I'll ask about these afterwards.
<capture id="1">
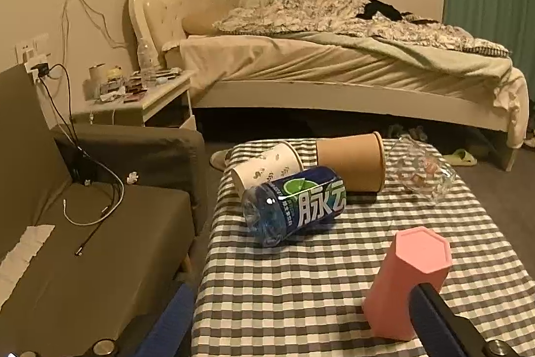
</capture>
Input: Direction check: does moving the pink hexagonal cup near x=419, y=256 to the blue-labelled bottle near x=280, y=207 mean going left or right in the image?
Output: left
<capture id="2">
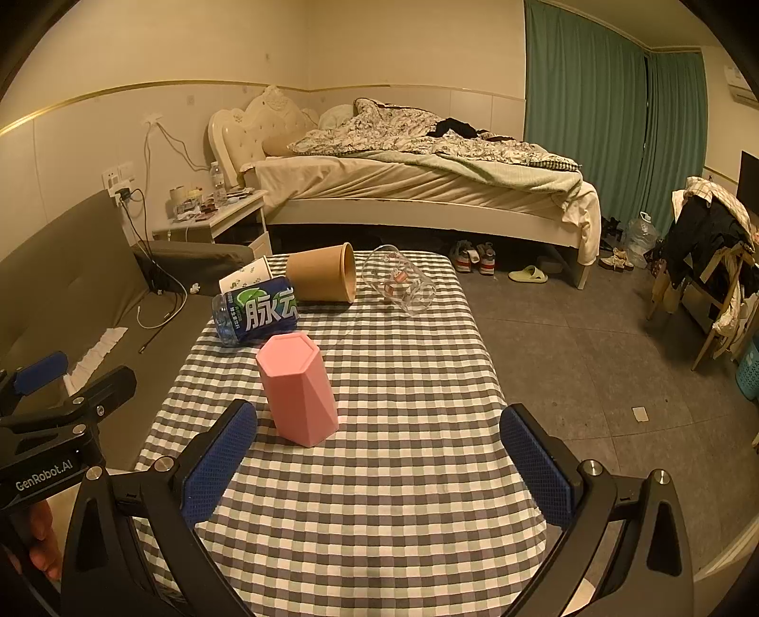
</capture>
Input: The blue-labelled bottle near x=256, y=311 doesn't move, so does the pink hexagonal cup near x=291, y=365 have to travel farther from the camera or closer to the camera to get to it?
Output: farther
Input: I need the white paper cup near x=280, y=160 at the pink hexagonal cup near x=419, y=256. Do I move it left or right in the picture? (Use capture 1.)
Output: right
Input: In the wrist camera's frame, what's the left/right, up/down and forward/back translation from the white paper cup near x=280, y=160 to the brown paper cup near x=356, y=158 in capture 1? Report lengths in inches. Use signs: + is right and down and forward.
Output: (3.9, -0.2, 0.1)
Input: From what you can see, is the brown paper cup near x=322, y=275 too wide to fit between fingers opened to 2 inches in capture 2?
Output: Yes.
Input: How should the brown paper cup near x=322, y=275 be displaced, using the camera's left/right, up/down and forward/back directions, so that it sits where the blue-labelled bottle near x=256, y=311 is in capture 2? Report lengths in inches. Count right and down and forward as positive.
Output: (-3.0, 2.0, -1.9)
